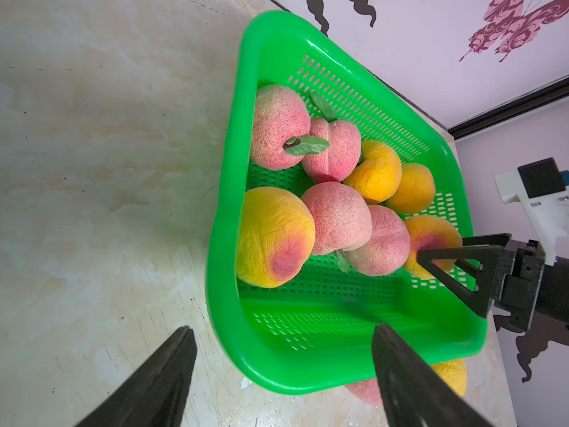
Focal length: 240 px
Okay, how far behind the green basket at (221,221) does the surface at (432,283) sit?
Around 0.229 metres.
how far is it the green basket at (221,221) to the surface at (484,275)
Around 0.262 metres.
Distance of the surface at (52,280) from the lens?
Around 0.150 metres.
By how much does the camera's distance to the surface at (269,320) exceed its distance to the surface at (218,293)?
Around 0.079 metres.
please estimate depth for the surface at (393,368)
Around 0.081 metres.
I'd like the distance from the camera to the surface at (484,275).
Around 0.241 metres.
